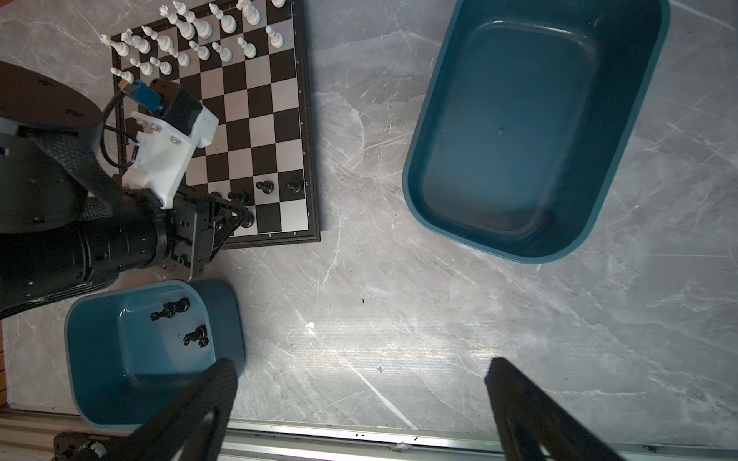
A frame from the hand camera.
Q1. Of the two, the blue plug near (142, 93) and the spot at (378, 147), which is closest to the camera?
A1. The blue plug near (142, 93)

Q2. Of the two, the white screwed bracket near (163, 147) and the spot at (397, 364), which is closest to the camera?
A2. The white screwed bracket near (163, 147)

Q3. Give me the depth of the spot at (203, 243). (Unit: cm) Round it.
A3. 23 centimetres

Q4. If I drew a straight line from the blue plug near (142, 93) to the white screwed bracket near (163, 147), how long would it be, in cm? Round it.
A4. 4 centimetres

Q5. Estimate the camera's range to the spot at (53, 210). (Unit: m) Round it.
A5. 0.13 metres

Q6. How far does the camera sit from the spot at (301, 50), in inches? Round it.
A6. 13 inches

